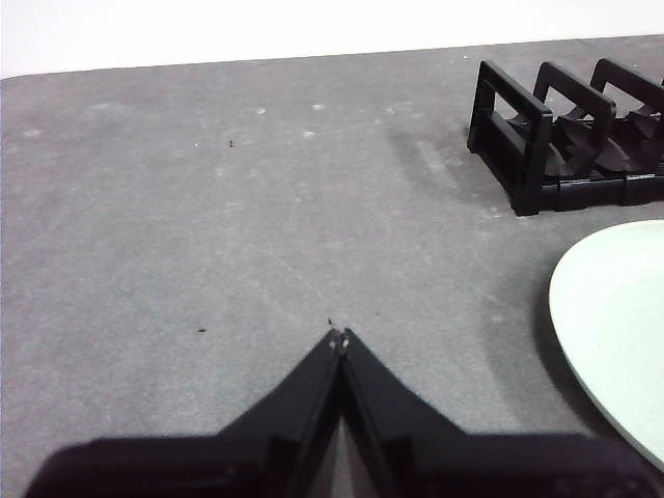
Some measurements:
What's the as-the-crow-flies distance from the spot at pixel [10, 68] to the rack at [560, 136] in cm?
68.3
Who's farther from the camera here, the green plate at [617, 327] or the rack at [560, 136]?
rack
In the actual world, the green plate at [617, 327] is how far from the spot at pixel [251, 286] in cm?
20.6
So how far away from us is the spot at pixel [146, 263] in this picture in cm?
31.1
Quick one: depth of the spot at pixel [251, 286] in cm?
29.0
Kindly provide the distance between the spot at pixel [265, 215] and the spot at pixel [224, 300]. Report lengths in cm.
9.1
Which sits in front relative to the camera, the spot at pixel [65, 47] or the spot at pixel [503, 193]?
spot at pixel [503, 193]
Judging by depth only, is the spot at pixel [10, 68] nearer to the viewer than the spot at pixel [265, 215]? (yes/no)
No.
